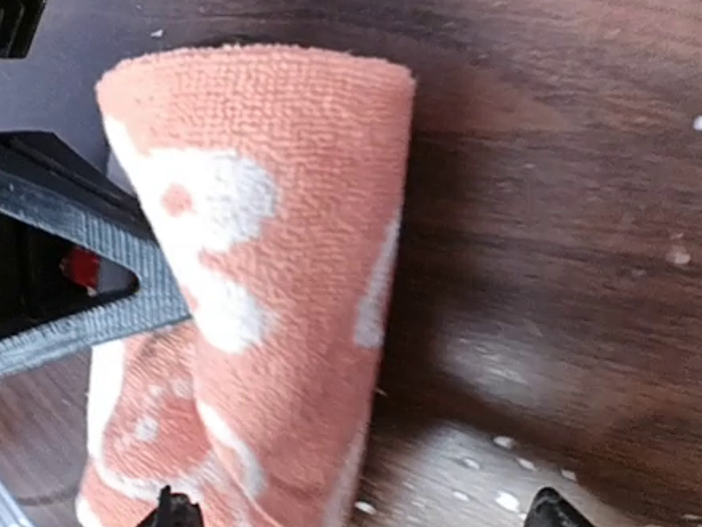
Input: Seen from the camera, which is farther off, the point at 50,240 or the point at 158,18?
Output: The point at 158,18.
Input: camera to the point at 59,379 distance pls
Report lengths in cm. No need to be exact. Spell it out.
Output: Twenty-two centimetres.
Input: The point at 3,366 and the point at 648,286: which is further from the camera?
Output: The point at 3,366.
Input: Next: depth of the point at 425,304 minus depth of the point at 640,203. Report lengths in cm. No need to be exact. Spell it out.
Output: Three centimetres.
